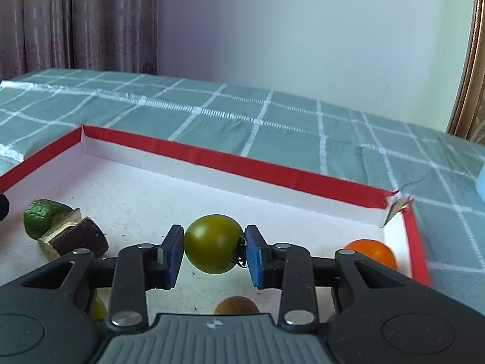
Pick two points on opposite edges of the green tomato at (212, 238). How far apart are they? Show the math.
Actual span: about 2.9 cm
Endpoints: (205, 272), (218, 214)
Span in pixels = sqrt((218 - 205)^2 + (272 - 214)^2) = 59 px
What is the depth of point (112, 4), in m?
1.026
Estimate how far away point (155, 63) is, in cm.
129.6
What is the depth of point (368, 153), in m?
0.352
